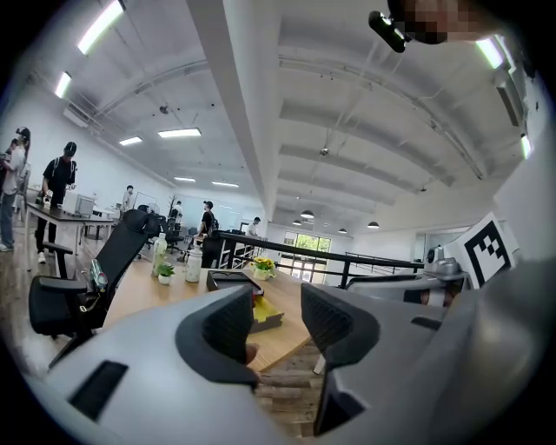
less depth (the surface at [327, 184] vs the surface at [263, 152]): the surface at [263, 152]
the white vaulted ceiling at [347, 114] distance from lens: 6.4 ft
